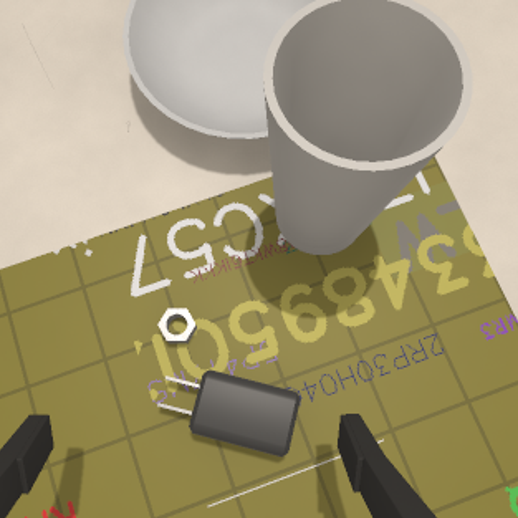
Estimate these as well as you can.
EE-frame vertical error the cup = 11.3 cm up
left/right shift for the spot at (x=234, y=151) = 1.7 cm to the right
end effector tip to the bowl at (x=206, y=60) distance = 20.7 cm
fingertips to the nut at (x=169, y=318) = 1.6 cm to the left, 1.9 cm up and 6.7 cm forward
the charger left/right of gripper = right
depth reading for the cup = 20.3 cm
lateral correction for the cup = right
